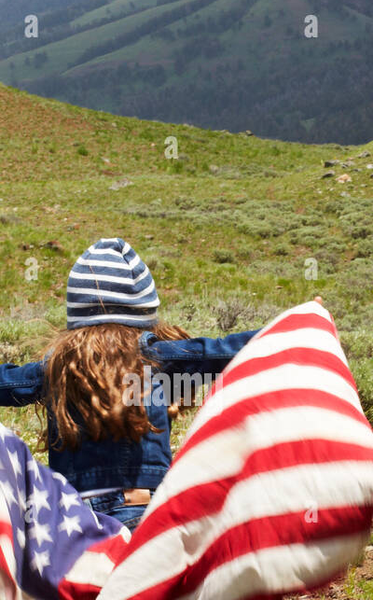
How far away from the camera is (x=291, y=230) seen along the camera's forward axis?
92.2 feet

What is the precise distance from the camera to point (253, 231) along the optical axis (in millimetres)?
27569

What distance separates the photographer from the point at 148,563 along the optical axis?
7.73 feet

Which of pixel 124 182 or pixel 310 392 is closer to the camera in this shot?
pixel 310 392

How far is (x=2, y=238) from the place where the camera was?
19811 mm

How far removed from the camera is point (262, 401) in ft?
8.51

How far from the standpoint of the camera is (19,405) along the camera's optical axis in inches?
128

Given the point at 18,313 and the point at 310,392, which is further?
the point at 18,313

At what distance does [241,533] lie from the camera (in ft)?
7.58

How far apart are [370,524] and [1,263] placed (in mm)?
16178

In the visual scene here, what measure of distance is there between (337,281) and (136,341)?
1987cm

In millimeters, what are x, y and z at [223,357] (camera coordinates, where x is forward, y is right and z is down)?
(3214, 140, 221)

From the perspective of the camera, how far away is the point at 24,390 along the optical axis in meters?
3.27

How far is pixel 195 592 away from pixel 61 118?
4329 centimetres

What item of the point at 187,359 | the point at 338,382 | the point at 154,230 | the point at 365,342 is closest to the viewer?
the point at 338,382

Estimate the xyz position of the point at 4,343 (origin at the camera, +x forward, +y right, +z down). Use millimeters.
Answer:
(10378, -2244, 540)

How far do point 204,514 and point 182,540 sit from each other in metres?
0.10

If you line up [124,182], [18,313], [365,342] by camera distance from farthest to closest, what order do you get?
[124,182] → [18,313] → [365,342]

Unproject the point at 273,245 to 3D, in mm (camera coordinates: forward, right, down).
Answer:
(26324, 2654, -1598)

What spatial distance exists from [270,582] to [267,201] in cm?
3024

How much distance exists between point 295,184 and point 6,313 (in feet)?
71.7

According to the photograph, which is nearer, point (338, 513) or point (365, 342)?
point (338, 513)

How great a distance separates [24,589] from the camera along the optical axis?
2.66 metres
